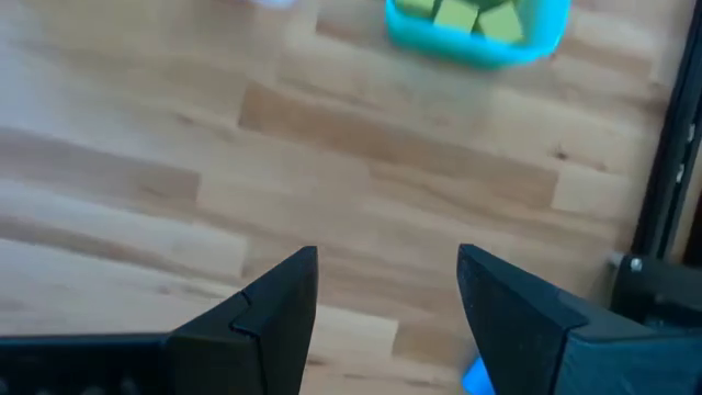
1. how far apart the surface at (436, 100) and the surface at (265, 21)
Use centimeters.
15.9 cm
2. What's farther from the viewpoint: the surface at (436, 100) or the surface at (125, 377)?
the surface at (436, 100)
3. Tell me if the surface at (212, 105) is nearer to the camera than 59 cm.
yes
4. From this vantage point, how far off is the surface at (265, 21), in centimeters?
29.8 cm
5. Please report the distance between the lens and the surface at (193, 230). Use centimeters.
29.9 cm
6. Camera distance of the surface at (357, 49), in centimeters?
30.5 cm
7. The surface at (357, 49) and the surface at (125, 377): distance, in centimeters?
30.7 cm
